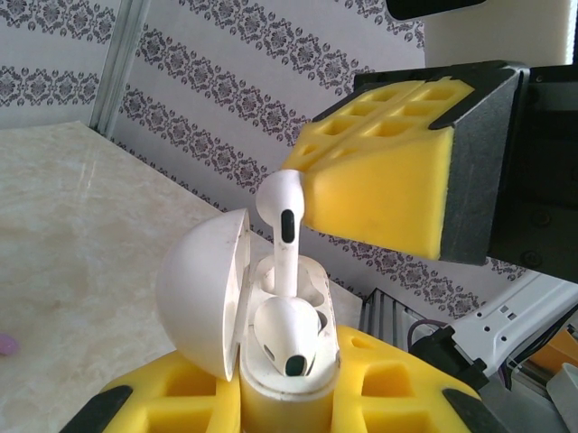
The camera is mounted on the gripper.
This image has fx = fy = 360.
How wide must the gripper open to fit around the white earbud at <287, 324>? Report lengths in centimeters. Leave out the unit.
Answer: 1.2
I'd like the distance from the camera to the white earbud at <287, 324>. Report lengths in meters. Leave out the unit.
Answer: 0.067
